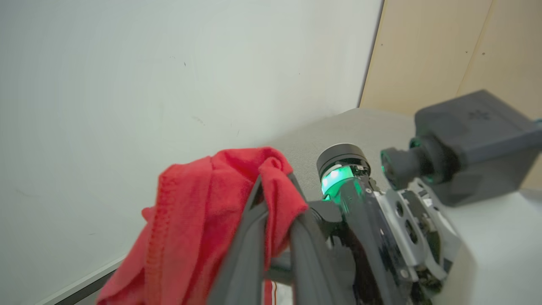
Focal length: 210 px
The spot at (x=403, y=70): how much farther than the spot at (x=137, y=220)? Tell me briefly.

The spot at (x=403, y=70) is 0.478 m farther back.

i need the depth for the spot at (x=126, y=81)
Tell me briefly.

Maybe 0.472 m.

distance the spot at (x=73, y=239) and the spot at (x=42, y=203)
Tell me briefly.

Estimated: 0.125 m.

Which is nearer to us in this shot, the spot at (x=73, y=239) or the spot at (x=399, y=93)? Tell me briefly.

The spot at (x=73, y=239).

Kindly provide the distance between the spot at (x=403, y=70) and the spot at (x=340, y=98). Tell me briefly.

That's roughly 0.375 m.

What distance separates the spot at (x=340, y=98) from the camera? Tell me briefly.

Looks like 1.345 m.

